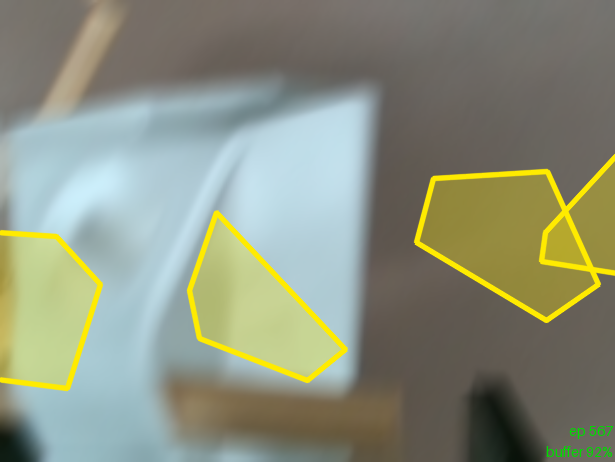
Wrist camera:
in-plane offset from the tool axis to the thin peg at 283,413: right 0 in, up 1 in
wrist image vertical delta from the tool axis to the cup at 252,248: up 2 in
